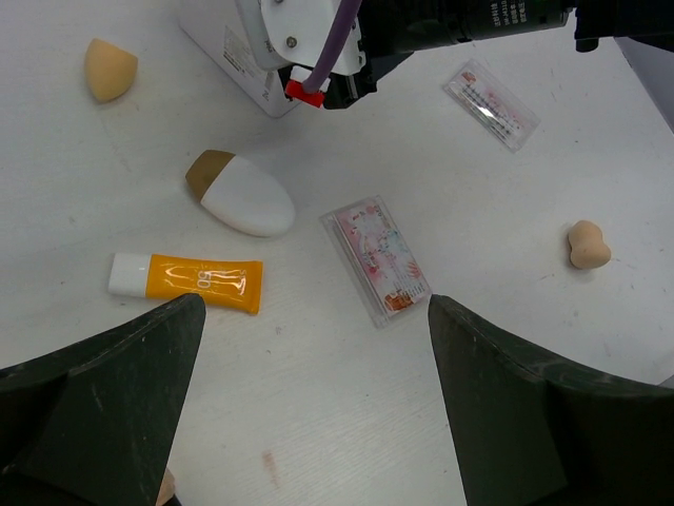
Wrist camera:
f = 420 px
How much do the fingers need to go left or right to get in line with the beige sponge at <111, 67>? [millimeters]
185 left
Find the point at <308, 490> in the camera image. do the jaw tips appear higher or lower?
higher
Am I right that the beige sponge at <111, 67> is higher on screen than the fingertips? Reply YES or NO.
YES
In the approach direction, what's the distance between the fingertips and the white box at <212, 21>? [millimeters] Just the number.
314
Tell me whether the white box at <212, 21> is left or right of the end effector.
left
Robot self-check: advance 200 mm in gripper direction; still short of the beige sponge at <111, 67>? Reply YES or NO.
YES
